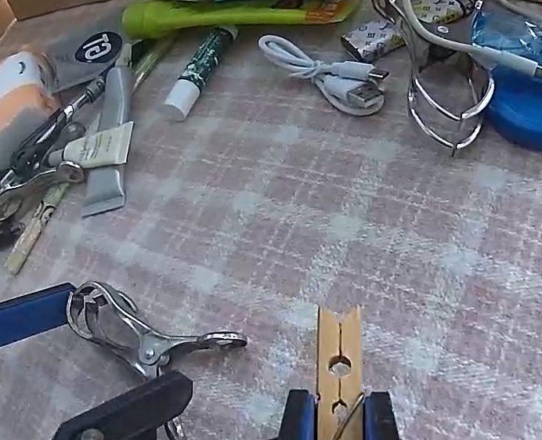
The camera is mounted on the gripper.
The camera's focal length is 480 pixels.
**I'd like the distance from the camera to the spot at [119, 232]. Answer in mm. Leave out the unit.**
240

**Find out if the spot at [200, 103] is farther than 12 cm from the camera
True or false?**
True.

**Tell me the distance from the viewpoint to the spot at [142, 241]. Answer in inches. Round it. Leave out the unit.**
9

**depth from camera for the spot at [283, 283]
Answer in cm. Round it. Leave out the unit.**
19

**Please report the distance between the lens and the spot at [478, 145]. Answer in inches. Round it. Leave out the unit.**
8

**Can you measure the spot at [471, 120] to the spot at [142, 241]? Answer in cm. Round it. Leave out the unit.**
16

